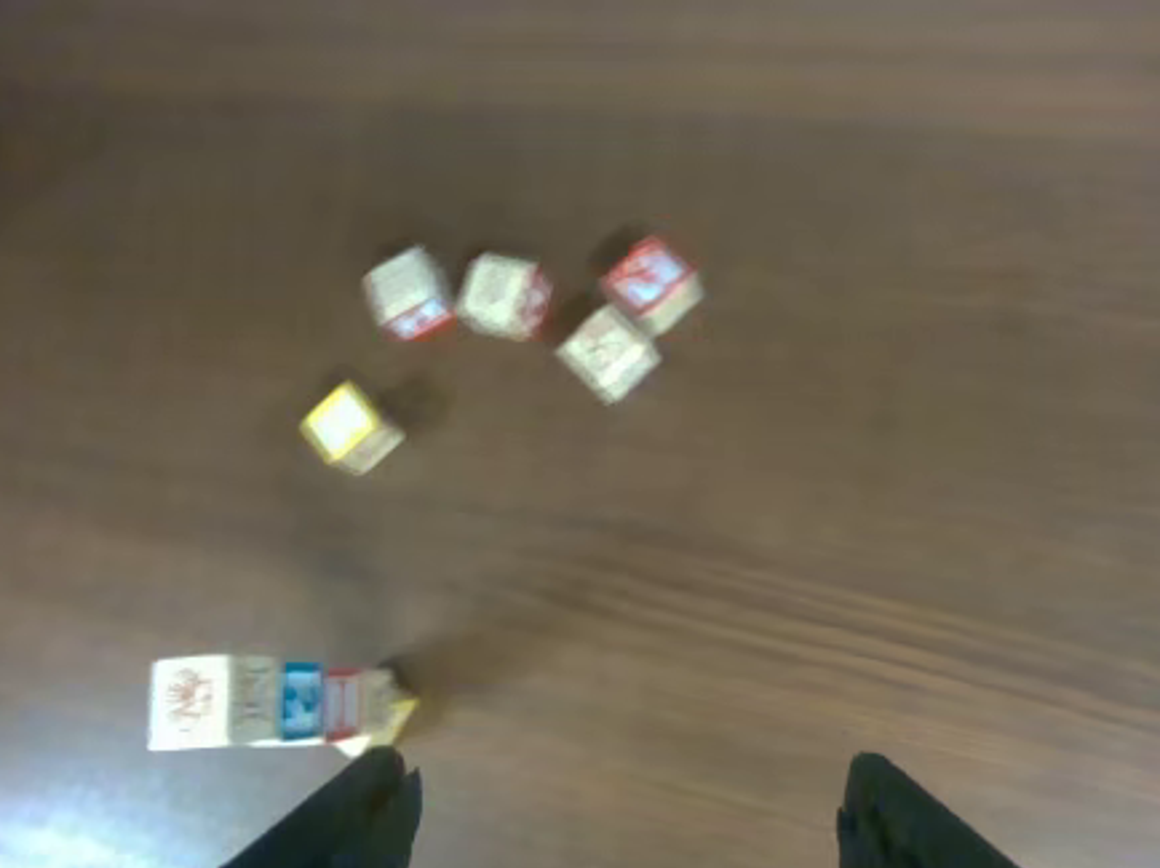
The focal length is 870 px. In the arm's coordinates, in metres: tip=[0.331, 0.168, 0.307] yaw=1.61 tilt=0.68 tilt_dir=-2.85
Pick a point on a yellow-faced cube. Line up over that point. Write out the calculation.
Yellow-faced cube: at (351, 436)
Spot straight below the gripper: (762, 709)
Gap right in the picture ≈ -0.197 m
Gap up in the picture ≈ 0.130 m
Picture right, in the arm's axes = (cos(yaw), sin(yaw)) = (cos(1.61), sin(1.61)) = (-0.039, 0.999)
Picture up, in the arm's axes = (-sin(yaw), cos(yaw)) = (-0.999, -0.039)
Move = gap right · picture right + gap up · picture up = -0.197 · (-0.039, 0.999) + 0.130 · (-0.999, -0.039) = (-0.122, -0.202) m
New position = tip + move = (0.331, 0.168) + (-0.122, -0.202) = (0.209, -0.034) m
Distance to move = √((-0.122)² + (-0.202)²) = 0.236 m
Lined up already (within 0.02 m)? 0.236 ≥ 0.02, so no
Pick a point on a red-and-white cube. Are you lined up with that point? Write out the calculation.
Red-and-white cube: at (656, 289)
Spot straight below the gripper: (762, 709)
Gap right in the picture ≈ -0.042 m
Gap up in the picture ≈ 0.195 m
Picture right, in the arm's axes = (cos(yaw), sin(yaw)) = (cos(1.61), sin(1.61)) = (-0.039, 0.999)
Picture up, in the arm's axes = (-sin(yaw), cos(yaw)) = (-0.999, -0.039)
Move = gap right · picture right + gap up · picture up = -0.042 · (-0.039, 0.999) + 0.195 · (-0.999, -0.039) = (-0.193, -0.050) m
New position = tip + move = (0.331, 0.168) + (-0.193, -0.050) = (0.138, 0.118) m
Distance to move = √((-0.193)² + (-0.050)²) = 0.199 m
Lined up (within 0.02 m)? 0.199 ≥ 0.02, so no
